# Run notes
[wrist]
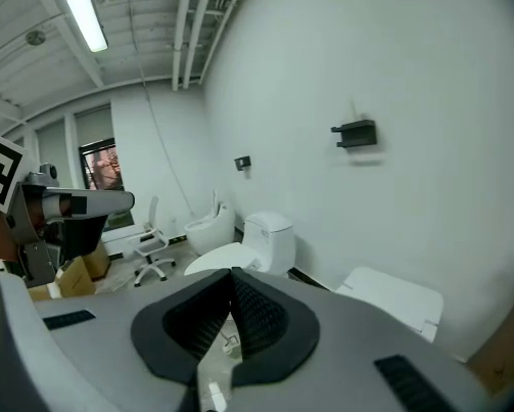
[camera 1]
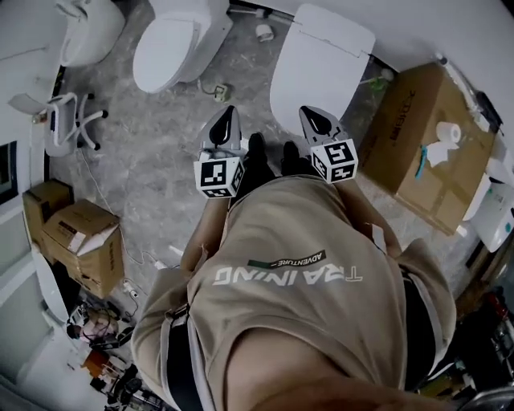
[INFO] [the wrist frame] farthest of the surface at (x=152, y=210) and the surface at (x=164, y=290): the surface at (x=152, y=210)
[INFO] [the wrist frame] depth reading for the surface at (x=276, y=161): 117 centimetres
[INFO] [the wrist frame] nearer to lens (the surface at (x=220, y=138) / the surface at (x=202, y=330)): the surface at (x=202, y=330)
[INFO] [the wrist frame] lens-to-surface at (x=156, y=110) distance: 183 centimetres
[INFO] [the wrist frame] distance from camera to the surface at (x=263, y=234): 100 centimetres
